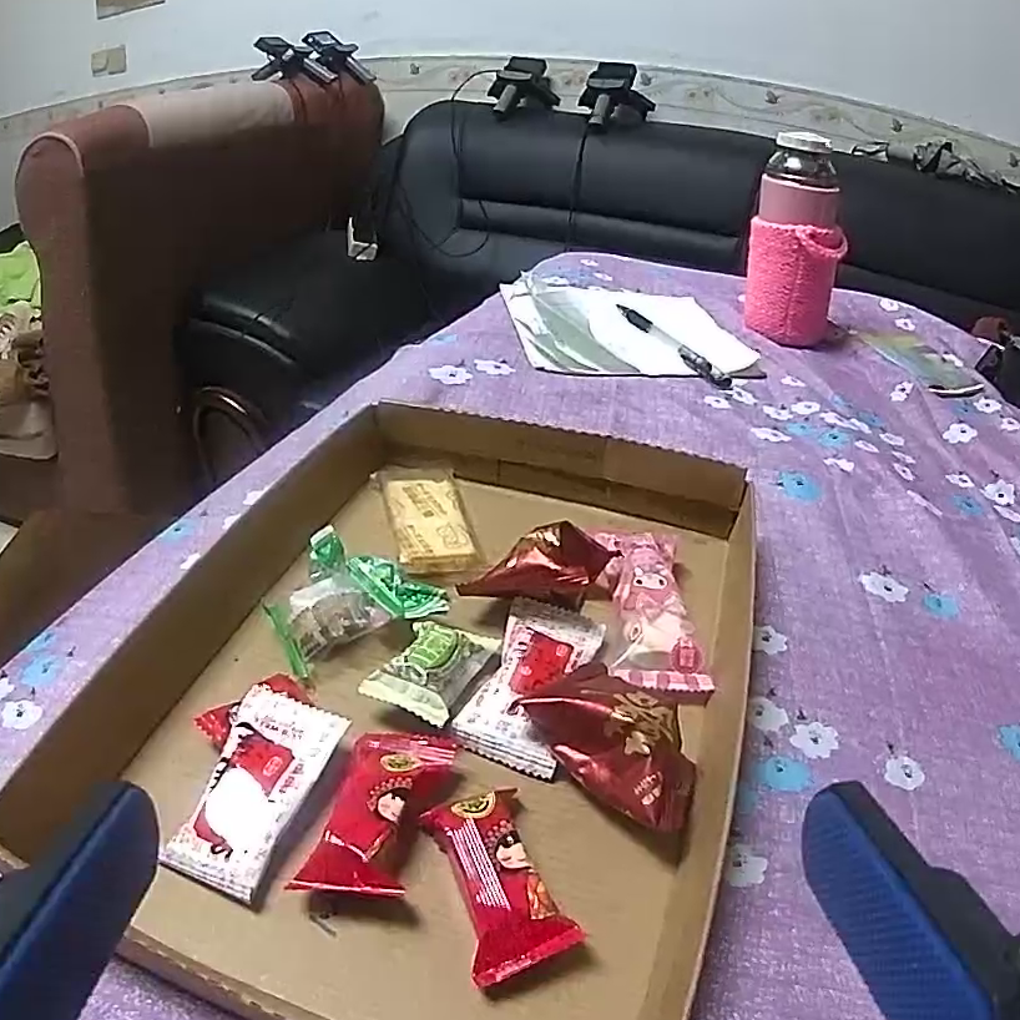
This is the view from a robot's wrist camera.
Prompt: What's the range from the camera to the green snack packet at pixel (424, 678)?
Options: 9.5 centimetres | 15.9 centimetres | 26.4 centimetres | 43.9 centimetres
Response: 26.4 centimetres

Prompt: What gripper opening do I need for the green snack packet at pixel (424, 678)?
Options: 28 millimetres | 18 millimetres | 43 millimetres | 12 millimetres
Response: 28 millimetres

